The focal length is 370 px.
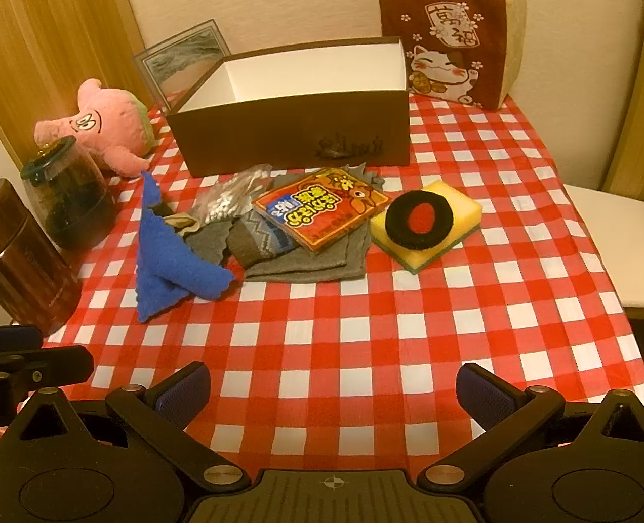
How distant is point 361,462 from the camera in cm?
26.5

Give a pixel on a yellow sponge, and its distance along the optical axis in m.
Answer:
[456, 214], 0.387 m

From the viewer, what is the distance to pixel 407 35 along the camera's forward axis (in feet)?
1.858

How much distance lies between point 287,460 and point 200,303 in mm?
203

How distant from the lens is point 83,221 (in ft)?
1.549

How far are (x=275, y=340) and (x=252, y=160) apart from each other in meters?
0.294

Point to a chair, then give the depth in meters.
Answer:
(628, 249), 0.721 meters

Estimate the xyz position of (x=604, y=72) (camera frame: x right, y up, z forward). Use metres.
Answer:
(0.742, 0.514, 0.702)

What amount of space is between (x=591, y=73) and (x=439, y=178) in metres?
0.712

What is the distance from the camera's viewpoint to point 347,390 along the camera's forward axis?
1.021ft

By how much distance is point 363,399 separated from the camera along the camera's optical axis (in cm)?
30.2

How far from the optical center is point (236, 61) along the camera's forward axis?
64.5 cm

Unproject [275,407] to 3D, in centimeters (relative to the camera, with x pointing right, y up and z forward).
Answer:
(-4.1, -12.6, 30.9)

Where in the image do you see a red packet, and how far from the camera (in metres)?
(319, 209), 0.427 metres

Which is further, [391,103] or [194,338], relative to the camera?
[391,103]

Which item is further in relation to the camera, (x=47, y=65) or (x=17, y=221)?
(x=47, y=65)

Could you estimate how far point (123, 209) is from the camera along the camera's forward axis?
0.557m

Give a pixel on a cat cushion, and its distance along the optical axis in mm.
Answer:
(451, 37), 522 mm

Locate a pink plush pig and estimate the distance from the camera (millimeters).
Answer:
[107,128], 544 millimeters

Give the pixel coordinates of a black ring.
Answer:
[419,220]

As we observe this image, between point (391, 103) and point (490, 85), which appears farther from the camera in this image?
point (490, 85)

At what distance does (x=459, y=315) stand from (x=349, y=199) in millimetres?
192

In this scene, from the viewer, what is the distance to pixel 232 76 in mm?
669
